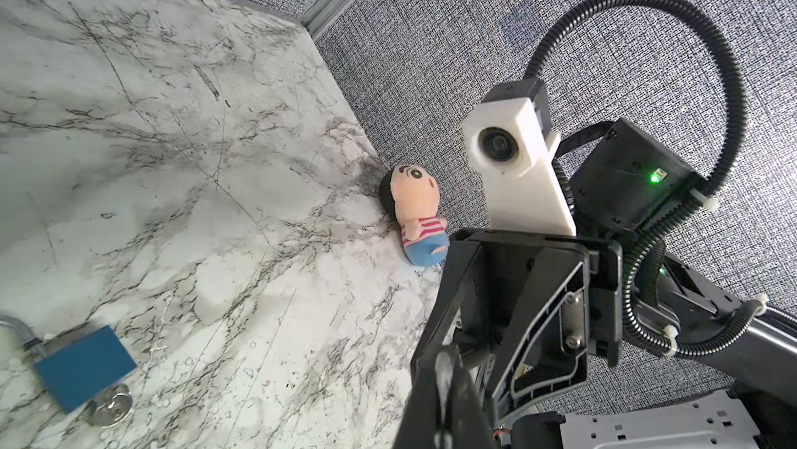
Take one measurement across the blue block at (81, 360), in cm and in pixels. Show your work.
Actual span ~ 3.4 cm
Opposite edges: (70, 344), (101, 391)
Span in pixels = sqrt((101 - 70)**2 + (391 - 344)**2) = 56 px
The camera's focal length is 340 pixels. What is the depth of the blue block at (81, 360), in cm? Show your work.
Depth = focal length * actual span / span in pixels = 340 * 3.4 / 56 = 20.6 cm
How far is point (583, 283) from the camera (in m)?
0.169
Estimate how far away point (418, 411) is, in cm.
7.5
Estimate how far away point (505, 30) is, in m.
0.642
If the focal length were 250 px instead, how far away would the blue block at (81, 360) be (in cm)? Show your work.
Depth = focal length * actual span / span in pixels = 250 * 3.4 / 56 = 15.2 cm
